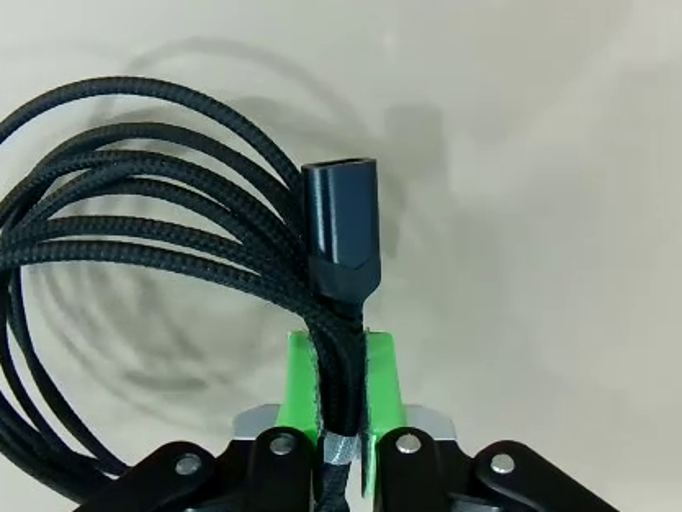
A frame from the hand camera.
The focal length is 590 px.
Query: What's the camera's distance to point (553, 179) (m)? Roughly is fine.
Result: 0.16 metres from the camera.
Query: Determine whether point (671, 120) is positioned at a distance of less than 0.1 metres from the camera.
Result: no
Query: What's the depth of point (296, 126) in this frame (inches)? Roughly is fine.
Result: I'd say 6 inches.
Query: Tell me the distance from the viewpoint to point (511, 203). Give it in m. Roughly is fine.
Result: Estimated at 0.16 metres.
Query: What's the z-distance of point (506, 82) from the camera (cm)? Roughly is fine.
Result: It's about 15 centimetres away.
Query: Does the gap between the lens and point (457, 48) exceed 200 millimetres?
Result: no
